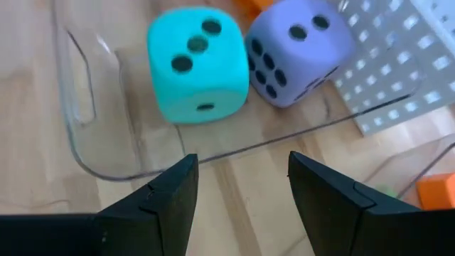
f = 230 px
Where's the purple die at column 301, row 43 relative to the claw, left or right?
right

Is the purple die at column 301, row 43 beyond where the jaws end up after a 60 mm advance along their pointing direction? Write 1 for yes and 0 for no.
1

What's the left/right, up/down, in/out move that gets the jaws onto the teal die at column 197, row 59? A rough figure will do.
Approximately 34 mm left, 41 mm up and 96 mm forward.

